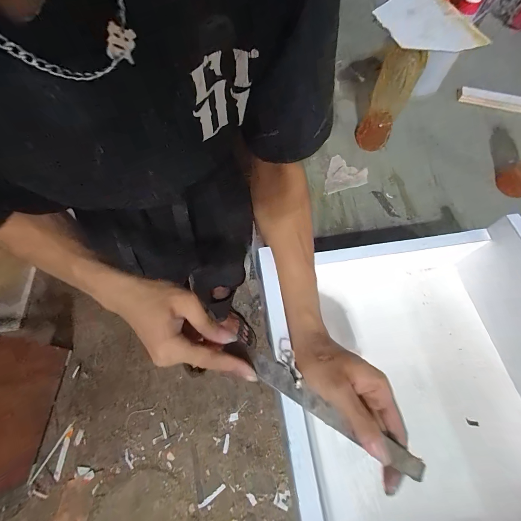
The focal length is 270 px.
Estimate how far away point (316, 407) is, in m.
0.247
